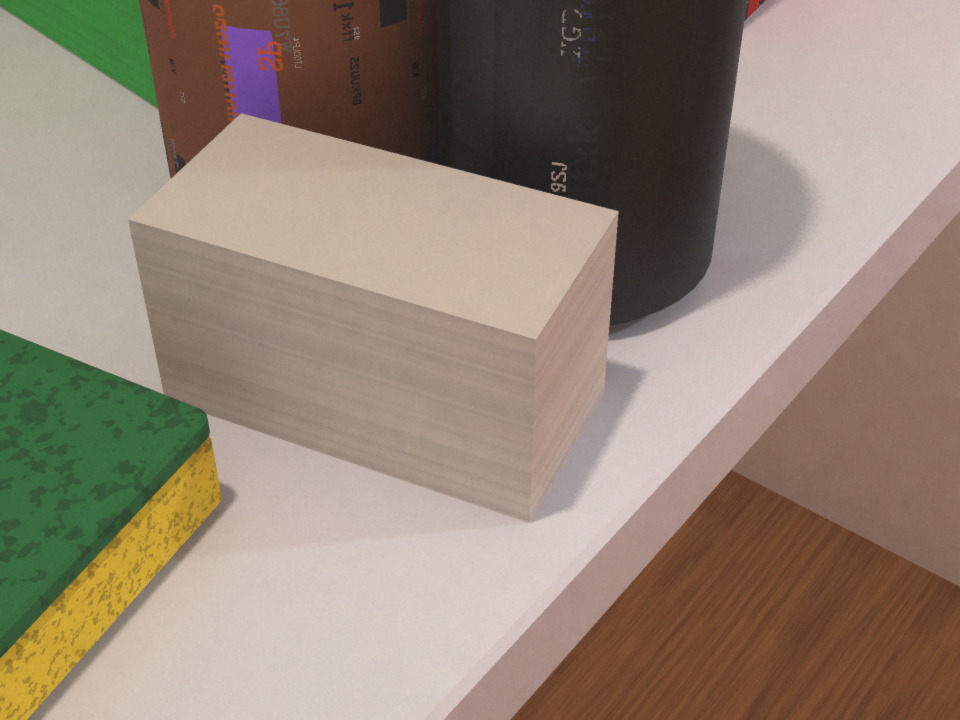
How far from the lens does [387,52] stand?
331 mm

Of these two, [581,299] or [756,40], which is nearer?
[581,299]

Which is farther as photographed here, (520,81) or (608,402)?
(608,402)

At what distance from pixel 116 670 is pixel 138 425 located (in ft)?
0.156

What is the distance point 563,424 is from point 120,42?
0.198m

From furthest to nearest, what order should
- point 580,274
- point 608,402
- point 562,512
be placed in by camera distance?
point 608,402, point 562,512, point 580,274

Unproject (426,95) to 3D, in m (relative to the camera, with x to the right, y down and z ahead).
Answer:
(-0.013, -0.065, 0.347)

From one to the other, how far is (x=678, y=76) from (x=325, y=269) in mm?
85

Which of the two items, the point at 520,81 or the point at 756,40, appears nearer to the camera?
the point at 520,81

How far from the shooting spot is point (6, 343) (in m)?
0.301

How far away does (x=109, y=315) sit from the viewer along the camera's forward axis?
1.144 ft

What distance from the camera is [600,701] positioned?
4.067ft

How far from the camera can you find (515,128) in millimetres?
305

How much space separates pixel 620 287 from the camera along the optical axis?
0.330 meters

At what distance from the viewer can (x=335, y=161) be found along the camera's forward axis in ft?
1.009

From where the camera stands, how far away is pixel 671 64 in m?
0.294

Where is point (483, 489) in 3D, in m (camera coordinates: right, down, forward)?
(0.001, 0.027, 0.298)

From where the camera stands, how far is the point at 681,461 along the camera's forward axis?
315 millimetres

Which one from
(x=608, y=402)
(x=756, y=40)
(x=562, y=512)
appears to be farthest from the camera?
(x=756, y=40)

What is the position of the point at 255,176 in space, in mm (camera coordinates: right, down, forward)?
(-48, -39, 303)

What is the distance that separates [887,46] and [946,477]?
0.898m

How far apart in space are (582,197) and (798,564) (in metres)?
1.103

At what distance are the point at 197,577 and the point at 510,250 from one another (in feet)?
0.300
